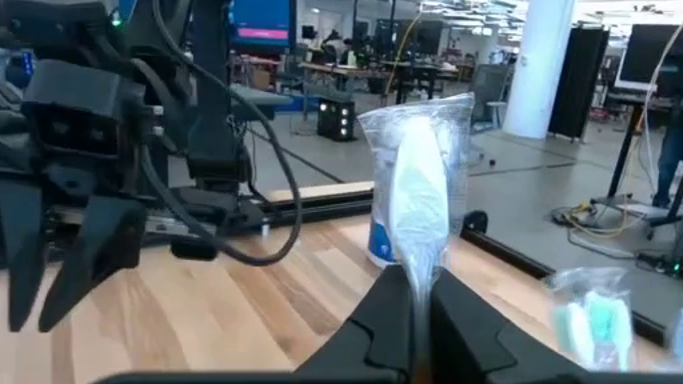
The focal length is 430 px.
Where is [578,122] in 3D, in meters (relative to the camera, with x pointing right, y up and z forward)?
(3.439, 1.020, 6.079)

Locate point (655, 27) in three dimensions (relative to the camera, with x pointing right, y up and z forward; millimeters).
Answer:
(2311, 1215, 3051)

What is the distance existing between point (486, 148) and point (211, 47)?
5519 millimetres

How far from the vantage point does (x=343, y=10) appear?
220.70 inches

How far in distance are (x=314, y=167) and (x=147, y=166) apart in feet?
12.751

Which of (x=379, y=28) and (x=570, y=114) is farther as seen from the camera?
(x=570, y=114)

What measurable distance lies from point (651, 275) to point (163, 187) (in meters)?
3.231

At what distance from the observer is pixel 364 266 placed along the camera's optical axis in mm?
638

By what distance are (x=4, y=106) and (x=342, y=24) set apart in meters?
5.098

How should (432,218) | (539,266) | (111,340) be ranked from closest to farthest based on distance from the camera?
(432,218) < (111,340) < (539,266)

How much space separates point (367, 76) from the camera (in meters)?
5.425

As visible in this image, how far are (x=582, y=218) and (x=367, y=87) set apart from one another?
10.630 ft

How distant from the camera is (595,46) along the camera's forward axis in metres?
5.842

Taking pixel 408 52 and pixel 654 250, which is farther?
pixel 408 52

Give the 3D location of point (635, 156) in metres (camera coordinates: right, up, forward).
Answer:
(2.796, 0.340, 3.918)

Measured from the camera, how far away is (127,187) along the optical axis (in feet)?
0.943

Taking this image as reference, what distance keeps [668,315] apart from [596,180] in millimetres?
2879

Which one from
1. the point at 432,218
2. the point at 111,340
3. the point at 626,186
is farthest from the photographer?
the point at 626,186

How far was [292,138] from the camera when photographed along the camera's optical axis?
529.3 centimetres

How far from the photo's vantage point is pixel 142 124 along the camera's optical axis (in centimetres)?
27.7

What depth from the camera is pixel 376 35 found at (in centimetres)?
545.6

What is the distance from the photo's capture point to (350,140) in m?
5.351

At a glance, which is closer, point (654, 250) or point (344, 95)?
point (654, 250)
